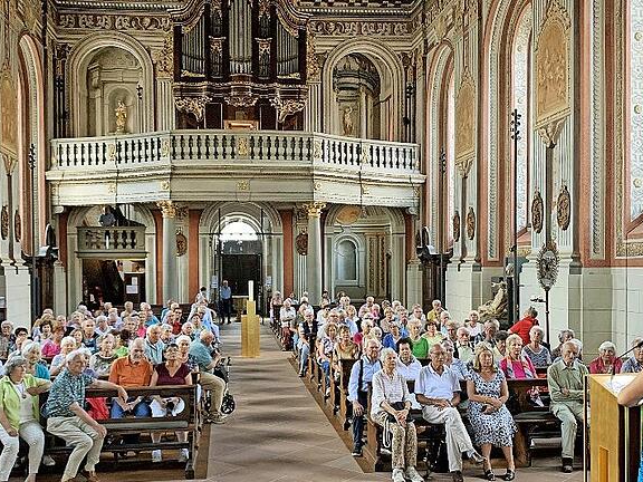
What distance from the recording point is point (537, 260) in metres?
15.7

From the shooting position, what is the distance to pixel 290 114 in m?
25.1

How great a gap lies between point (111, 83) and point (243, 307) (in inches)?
321

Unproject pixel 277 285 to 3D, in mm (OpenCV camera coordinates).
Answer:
(-1312, 1311, 26864)

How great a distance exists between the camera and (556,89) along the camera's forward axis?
1564 cm

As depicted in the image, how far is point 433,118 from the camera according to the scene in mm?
24330

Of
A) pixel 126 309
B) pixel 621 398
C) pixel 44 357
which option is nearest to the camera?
pixel 621 398

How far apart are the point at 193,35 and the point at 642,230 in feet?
45.7

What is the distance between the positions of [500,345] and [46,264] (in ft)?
46.4

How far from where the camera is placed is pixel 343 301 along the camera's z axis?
1936 centimetres

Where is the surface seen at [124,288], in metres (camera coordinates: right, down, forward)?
(-5.90, 1.42, 26.94)

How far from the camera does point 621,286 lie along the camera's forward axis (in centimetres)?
1364

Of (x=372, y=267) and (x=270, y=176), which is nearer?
(x=270, y=176)

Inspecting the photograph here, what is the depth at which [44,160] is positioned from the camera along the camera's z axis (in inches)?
925

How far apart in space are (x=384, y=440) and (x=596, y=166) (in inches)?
270

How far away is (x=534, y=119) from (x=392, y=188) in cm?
794

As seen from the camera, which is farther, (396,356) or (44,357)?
(44,357)

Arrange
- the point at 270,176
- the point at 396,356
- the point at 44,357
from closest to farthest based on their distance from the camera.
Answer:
the point at 396,356 → the point at 44,357 → the point at 270,176

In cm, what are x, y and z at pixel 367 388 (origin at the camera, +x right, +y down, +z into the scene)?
(52, 165, 1014)

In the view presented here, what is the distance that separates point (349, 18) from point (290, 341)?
9.88 metres

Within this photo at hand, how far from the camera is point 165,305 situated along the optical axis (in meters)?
22.4

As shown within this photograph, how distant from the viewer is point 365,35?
25.7m

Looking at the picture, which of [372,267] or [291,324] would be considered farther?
[372,267]
